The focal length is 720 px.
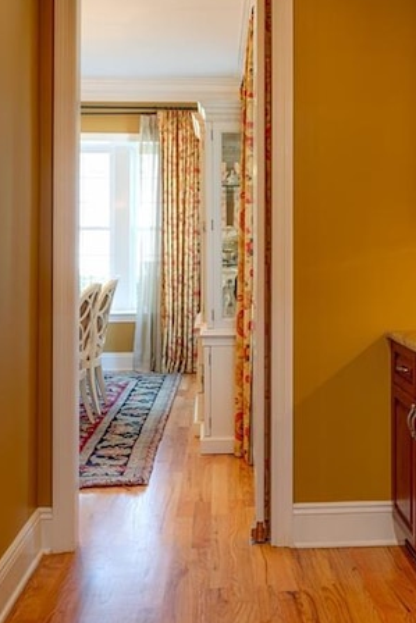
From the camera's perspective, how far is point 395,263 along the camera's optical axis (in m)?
2.99

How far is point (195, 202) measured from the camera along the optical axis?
25.3 ft

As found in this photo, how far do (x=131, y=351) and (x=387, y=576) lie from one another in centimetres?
540

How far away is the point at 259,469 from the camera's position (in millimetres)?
3162

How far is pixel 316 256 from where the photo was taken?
2998mm

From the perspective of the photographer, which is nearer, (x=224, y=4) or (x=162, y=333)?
(x=224, y=4)

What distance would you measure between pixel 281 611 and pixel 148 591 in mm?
501

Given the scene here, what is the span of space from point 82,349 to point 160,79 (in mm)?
3003

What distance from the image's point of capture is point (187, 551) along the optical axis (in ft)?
10.2

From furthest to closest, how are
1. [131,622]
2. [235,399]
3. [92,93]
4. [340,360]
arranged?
[92,93], [235,399], [340,360], [131,622]

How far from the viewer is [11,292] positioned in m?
2.66

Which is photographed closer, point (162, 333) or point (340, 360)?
point (340, 360)

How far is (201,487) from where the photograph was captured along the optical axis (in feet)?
13.0

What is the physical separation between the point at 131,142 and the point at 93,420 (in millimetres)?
3378

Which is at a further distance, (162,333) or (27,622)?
(162,333)

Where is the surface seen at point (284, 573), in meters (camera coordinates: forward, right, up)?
(2.85, 0.30, -0.98)

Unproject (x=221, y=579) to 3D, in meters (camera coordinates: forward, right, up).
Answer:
(2.83, 0.06, -0.99)

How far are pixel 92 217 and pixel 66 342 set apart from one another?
16.5ft

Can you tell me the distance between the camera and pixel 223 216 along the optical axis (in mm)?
5159

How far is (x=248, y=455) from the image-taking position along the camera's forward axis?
4.36 meters

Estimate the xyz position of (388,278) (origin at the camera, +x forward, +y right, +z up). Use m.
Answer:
(3.00, 0.76, 0.14)

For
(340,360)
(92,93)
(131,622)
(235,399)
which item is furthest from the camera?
(92,93)

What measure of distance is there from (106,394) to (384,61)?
4325mm
